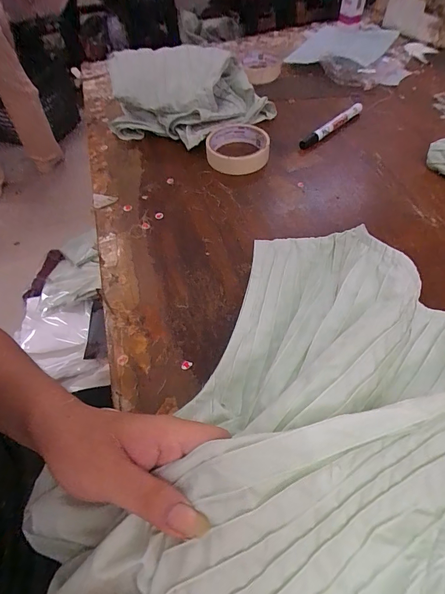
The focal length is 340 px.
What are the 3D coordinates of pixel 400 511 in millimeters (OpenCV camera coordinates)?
(114, 137, 215)

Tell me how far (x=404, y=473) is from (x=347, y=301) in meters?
0.125

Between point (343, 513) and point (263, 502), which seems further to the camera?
point (343, 513)

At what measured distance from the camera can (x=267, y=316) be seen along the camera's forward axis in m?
0.326

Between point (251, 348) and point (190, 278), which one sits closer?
point (251, 348)

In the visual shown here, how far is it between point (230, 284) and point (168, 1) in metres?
2.083

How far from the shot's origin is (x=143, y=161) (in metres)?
0.485

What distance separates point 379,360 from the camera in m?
0.238

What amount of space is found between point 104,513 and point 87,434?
71 mm

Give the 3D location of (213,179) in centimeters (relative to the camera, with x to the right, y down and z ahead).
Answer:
(-1.2, -16.2, 46.6)

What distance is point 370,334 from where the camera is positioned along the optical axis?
0.807ft

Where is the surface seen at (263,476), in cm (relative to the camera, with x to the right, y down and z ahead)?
(2.3, 9.7, 18.3)

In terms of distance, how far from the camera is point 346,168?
1.504ft

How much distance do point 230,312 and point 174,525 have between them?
19.4 cm

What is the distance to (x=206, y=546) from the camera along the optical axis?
0.567 feet

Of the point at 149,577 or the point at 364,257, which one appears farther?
the point at 364,257

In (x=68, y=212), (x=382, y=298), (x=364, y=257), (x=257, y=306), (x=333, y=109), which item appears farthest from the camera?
(x=68, y=212)

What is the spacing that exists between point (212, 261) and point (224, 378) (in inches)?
5.75

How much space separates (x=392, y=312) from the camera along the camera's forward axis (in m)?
0.252

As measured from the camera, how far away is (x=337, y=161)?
1.547 ft

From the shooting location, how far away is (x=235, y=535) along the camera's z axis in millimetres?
172

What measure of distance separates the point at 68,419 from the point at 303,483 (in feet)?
0.493

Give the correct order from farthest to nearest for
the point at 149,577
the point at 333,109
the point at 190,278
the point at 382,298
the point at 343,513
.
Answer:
the point at 333,109
the point at 190,278
the point at 382,298
the point at 343,513
the point at 149,577
